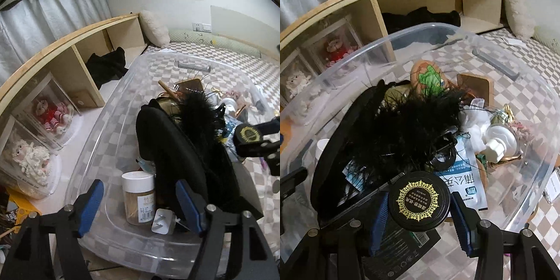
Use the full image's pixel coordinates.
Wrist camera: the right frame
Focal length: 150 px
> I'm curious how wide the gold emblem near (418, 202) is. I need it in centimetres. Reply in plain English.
Side to side, the width of the gold emblem near (418, 202) is about 3.1 cm.
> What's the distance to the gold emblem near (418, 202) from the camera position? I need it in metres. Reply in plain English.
From the viewpoint of this photo, the gold emblem near (418, 202) is 0.106 m away.
